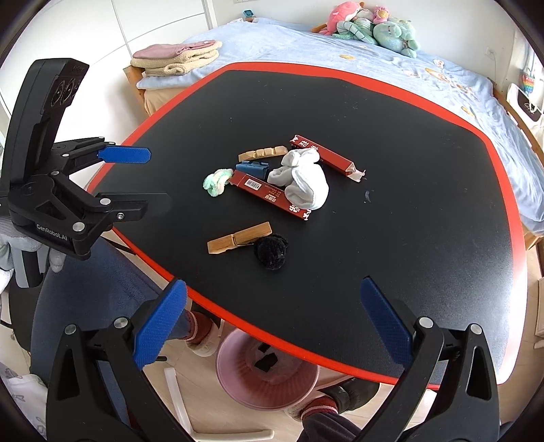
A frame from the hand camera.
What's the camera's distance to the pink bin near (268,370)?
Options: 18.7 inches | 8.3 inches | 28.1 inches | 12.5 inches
18.7 inches
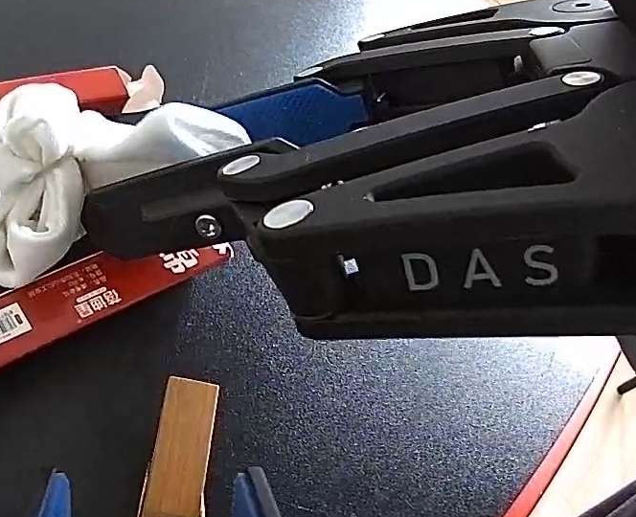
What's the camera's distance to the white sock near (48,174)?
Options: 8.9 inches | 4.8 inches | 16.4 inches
4.8 inches
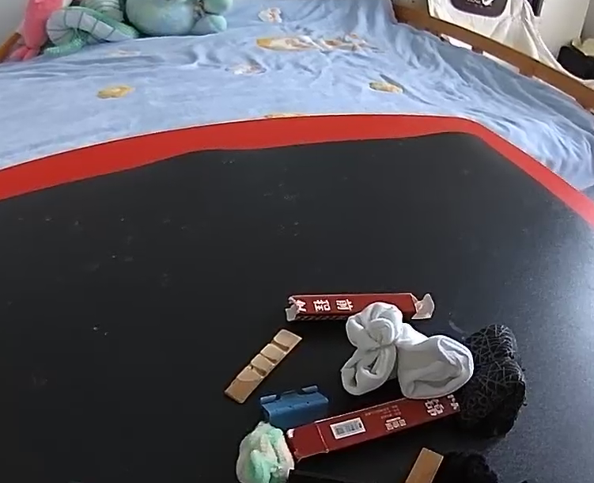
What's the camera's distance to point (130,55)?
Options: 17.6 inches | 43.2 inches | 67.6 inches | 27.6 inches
43.2 inches
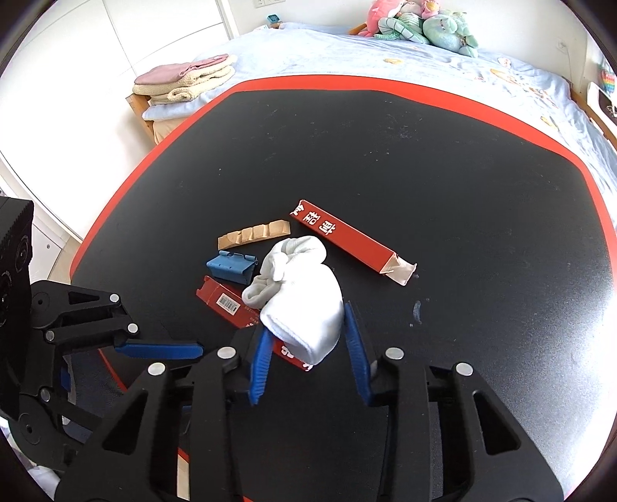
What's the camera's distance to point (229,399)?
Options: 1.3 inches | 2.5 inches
2.5 inches
